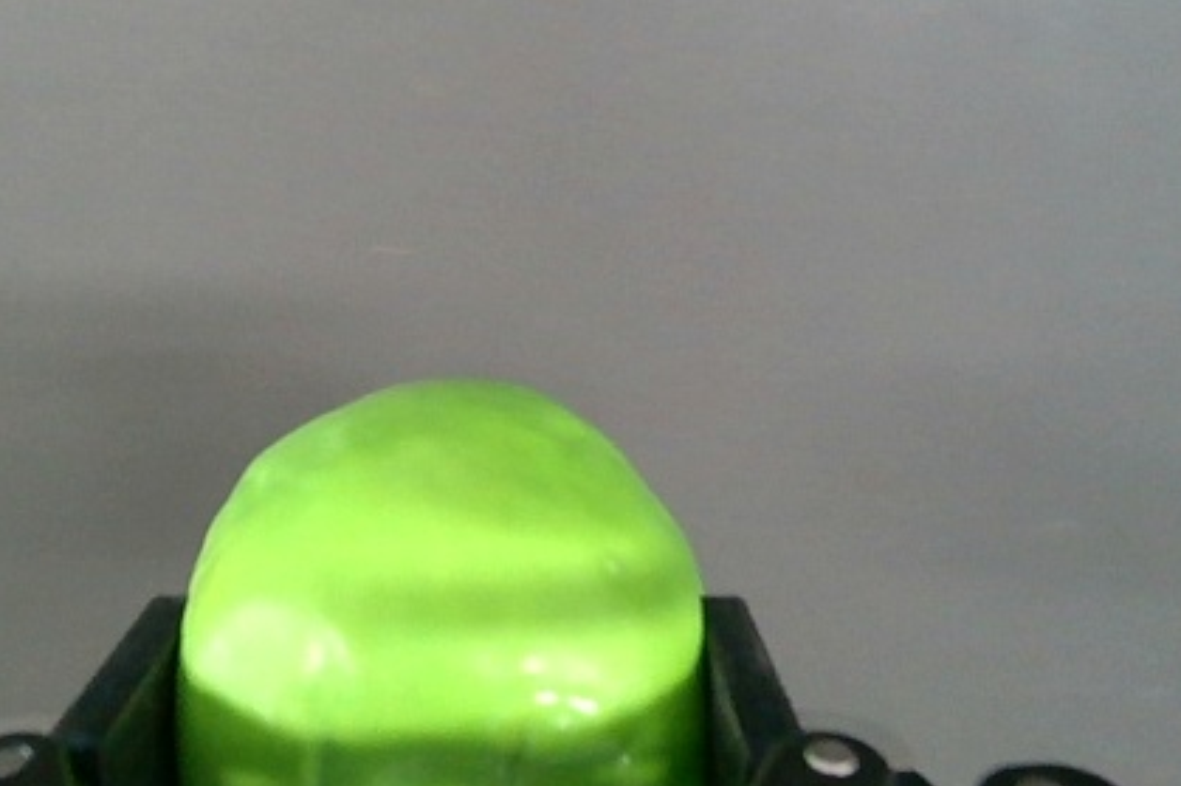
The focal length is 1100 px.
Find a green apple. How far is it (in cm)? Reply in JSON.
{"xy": [443, 683], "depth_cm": 12.8}
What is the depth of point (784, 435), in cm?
43.4
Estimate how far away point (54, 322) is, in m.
0.434
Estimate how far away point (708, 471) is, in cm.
43.8
